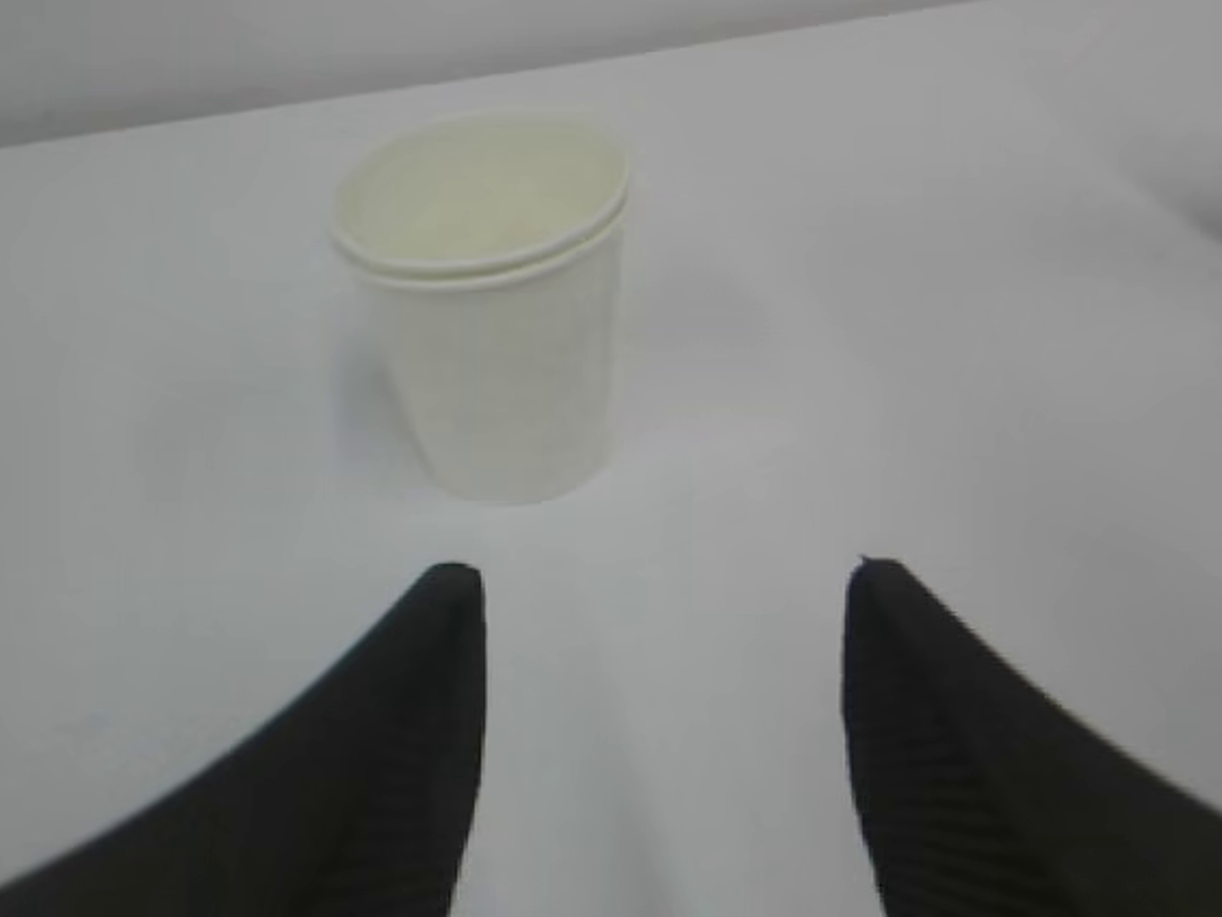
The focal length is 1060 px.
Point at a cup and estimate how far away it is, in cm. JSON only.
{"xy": [479, 224], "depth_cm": 28.5}
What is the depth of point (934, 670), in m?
0.089
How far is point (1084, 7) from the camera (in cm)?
53.5
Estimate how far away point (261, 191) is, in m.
0.414
